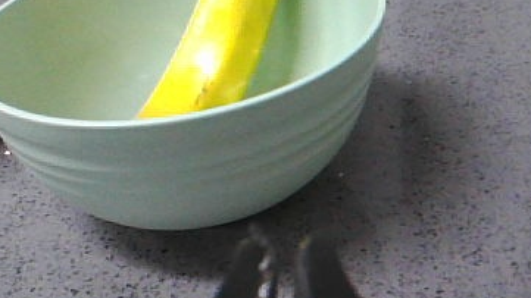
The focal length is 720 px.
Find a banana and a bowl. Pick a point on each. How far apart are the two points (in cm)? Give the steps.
Banana: at (216, 56), depth ≈ 37.7 cm
Bowl: at (66, 60), depth ≈ 40.5 cm
Gap across the image ≈ 8.6 cm
Depth gap = 40.5 - 37.7 = 2.8 cm
Straight-line distance = √(gap across the image² + depth gap²) = √(8.6² + 2.8²) = 9.0 cm
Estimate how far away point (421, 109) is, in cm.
42.4
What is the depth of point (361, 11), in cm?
36.4
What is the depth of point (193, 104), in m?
0.367
